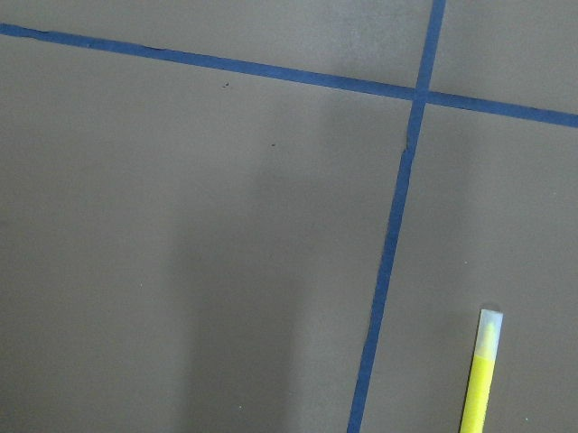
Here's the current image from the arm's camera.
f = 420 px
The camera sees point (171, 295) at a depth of 35.2 centimetres.
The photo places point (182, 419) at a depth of 34.9 centimetres.
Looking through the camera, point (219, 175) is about 35.0 centimetres away.
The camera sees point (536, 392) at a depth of 32.3 centimetres.
